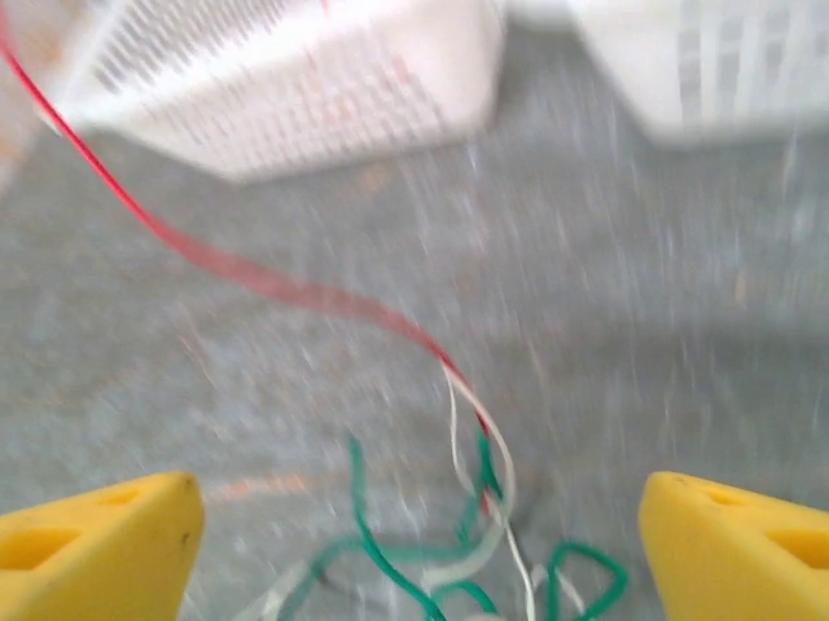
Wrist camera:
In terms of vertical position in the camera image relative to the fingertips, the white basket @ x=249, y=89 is further up.
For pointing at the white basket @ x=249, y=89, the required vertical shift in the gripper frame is up.
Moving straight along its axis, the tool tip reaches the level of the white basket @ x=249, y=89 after 18.3 centimetres.
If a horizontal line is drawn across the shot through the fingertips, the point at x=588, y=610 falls below it.
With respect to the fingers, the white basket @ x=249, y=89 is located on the left.
